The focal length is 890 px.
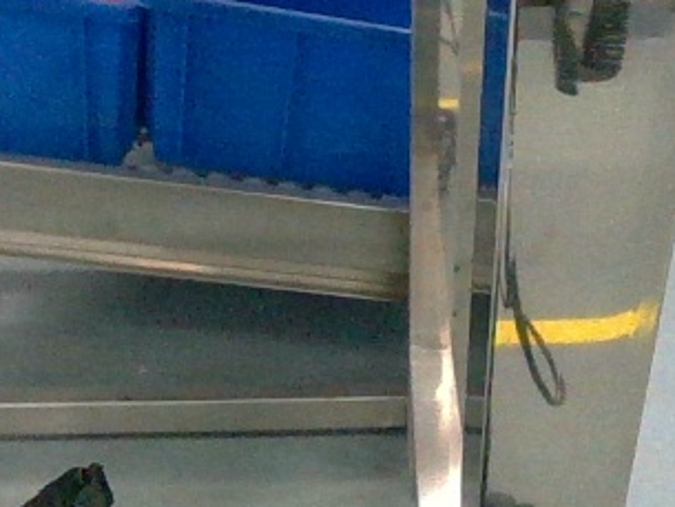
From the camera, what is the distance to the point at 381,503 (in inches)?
34.95

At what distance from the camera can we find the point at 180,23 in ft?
2.71

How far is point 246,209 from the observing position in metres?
0.86

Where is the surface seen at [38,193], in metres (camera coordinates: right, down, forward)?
(-0.283, -0.056, 0.858)

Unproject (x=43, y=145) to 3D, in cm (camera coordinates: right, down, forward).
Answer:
(-28.9, -10.6, 88.9)

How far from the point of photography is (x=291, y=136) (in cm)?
88.8

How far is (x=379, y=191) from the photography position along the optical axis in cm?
91.9

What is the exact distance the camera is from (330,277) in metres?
0.90

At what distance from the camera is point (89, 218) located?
0.87 m

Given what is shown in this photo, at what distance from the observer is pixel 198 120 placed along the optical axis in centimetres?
88.0

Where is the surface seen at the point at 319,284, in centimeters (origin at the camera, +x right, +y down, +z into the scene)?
(-1.7, 3.2, 90.2)

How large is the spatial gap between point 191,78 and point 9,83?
170mm

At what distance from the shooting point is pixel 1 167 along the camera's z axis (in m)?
0.84
